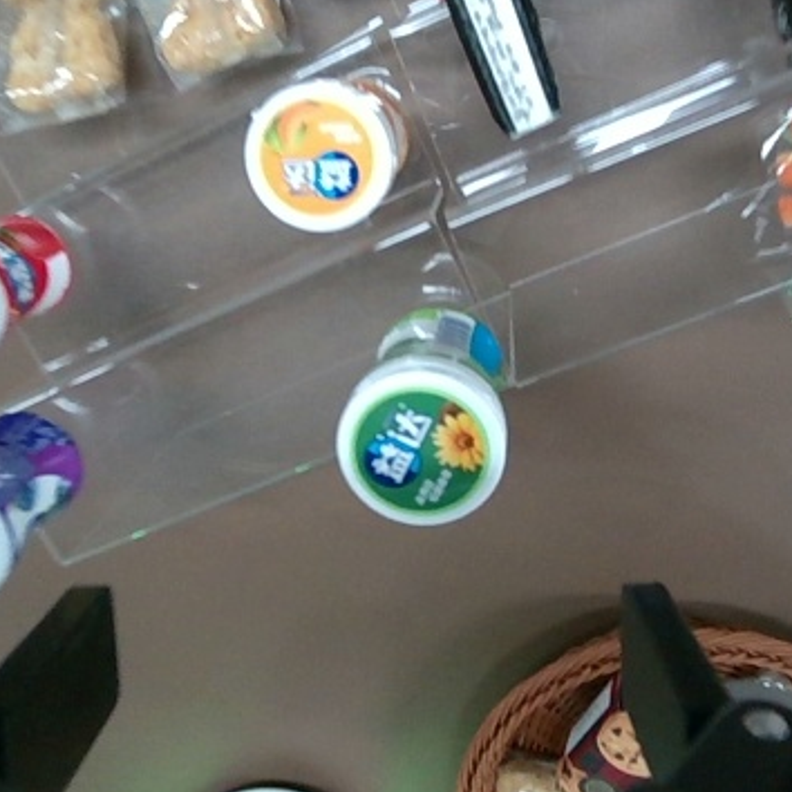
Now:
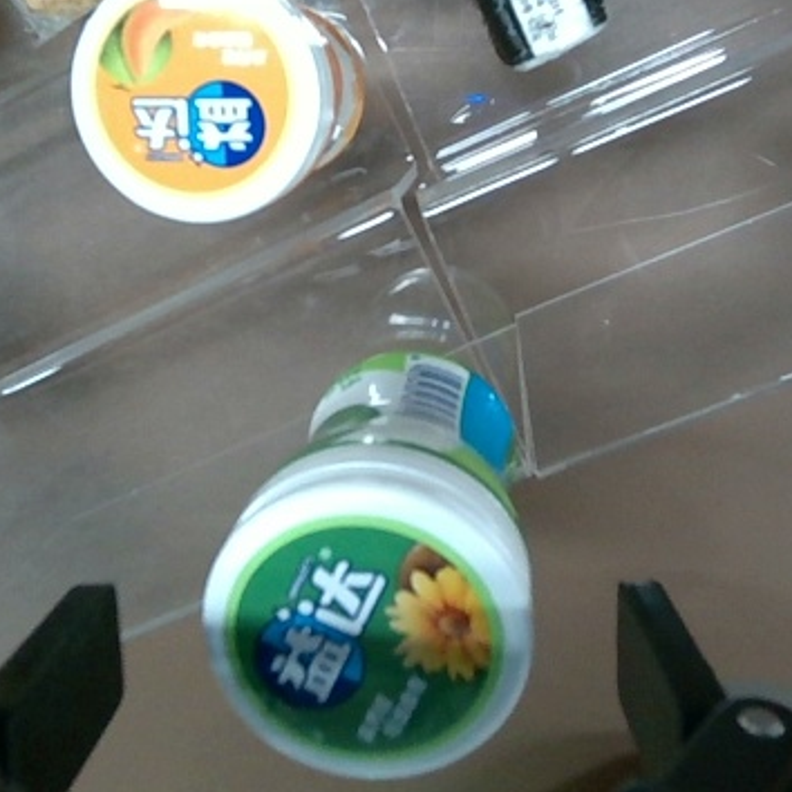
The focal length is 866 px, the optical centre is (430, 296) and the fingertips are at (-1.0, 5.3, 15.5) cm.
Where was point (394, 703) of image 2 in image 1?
[435, 483]
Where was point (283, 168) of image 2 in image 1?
[368, 200]
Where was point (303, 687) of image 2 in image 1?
[388, 475]
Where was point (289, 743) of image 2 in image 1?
[381, 505]
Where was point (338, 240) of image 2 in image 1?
[395, 240]
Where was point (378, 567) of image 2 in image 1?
[428, 413]
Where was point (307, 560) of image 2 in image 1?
[392, 409]
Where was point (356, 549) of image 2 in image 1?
[417, 403]
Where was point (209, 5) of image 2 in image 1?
[327, 108]
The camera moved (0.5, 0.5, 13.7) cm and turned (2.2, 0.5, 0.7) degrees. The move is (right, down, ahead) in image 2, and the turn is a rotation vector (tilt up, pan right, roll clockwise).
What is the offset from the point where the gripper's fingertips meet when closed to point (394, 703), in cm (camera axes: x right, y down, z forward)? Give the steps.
Same point in image 1: (435, 483)
Lens distortion: small
Without the rotation = (435, 483) rotated by (-2.2, -0.5, -0.7) degrees = (430, 518)
Disparity in y = 518 - 703 = -185 px
Pixels from centre = 518 - 296 = 222 px
Depth = (focal length * move down - pixels from centre * move ahead) / disparity = (866 * 0.5 - 222 * 13.7) / (-185) = (433 - 3041.4) / (-185) = -2608.4 / (-185) = 14.1 cm
Right of the camera = (x - centre x) * depth / focal length = (394 - 430) * 14.1 / 866 = -0.6 cm
Down from the camera = (y - centre y) * depth / focal length = (703 - 296) * 14.1 / 866 = 6.6 cm
From the fingertips = (right, down, depth) - fingertips = (-0.6, 6.6, 14.1) - (-1.0, 5.3, 15.5) = (0.4, 1.3, -1.4) cm
If I closed now, would that point be between the fingertips? maybe
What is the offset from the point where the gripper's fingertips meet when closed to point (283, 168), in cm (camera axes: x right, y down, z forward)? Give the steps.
Same point in image 1: (368, 200)
Lens distortion: small
Without the rotation = (368, 200) rotated by (-2.2, -0.5, -0.7) degrees = (360, 234)
Disparity in x = 360 - 283 = 77 px
Pixels from centre = 360 - 430 = -70 px
Depth = (focal length * move right - pixels from centre * move ahead) / disparity = (866 * 0.5 - (-70) * 13.7) / 77 = (433 - (-959)) / 77 = 1392 / 77 = 18.1 cm
Right of the camera = (x - centre x) * depth / focal length = (283 - 430) * 18.1 / 866 = -3.1 cm
Down from the camera = (y - centre y) * depth / focal length = (168 - 296) * 18.1 / 866 = -2.7 cm
From the fingertips = (right, down, depth) - fingertips = (-3.1, -2.7, 18.1) - (-1.0, 5.3, 15.5) = (-2.1, -8.0, 2.6) cm
If I closed now, would that point be between the fingertips? no
